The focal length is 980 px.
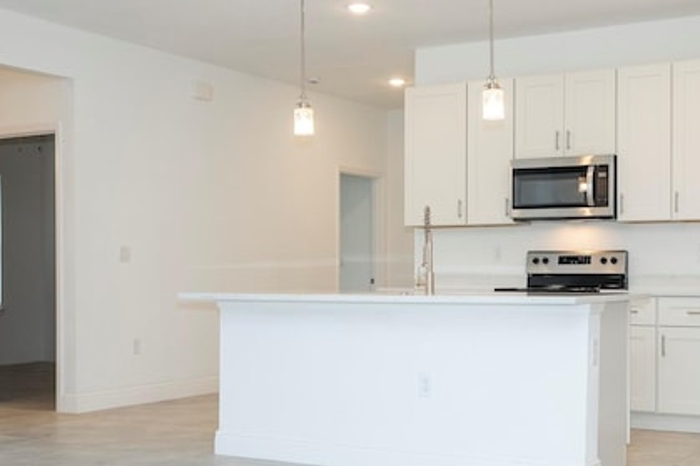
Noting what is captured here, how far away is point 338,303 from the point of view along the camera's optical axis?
473cm

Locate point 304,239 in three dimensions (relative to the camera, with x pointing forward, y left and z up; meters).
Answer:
(8.86, 0.40, -0.06)

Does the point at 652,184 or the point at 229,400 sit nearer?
the point at 229,400

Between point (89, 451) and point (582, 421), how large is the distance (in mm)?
2663

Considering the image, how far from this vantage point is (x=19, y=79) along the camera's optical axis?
7073mm

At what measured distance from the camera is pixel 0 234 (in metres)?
10.4

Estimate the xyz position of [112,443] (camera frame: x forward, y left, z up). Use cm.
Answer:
(553, 132, -117)

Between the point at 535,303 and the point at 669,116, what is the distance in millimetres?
2623

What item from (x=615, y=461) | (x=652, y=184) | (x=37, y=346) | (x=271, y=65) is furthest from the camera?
(x=37, y=346)

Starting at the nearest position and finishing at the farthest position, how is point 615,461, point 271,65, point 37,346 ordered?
point 615,461 → point 271,65 → point 37,346

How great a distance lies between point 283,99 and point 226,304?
12.5 feet

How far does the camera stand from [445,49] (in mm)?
7229

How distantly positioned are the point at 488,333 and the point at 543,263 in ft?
8.09

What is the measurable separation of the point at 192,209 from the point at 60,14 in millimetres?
1860

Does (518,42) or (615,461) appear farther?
(518,42)

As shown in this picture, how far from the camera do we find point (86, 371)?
6805 mm

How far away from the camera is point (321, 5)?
243 inches

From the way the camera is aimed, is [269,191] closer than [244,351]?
No

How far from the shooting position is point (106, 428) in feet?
19.9

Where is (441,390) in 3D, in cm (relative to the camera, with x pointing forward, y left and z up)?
(452, -43, -73)

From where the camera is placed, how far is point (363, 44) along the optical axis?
23.5ft

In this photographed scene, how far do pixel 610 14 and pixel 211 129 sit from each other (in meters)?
3.28

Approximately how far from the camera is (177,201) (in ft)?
25.0
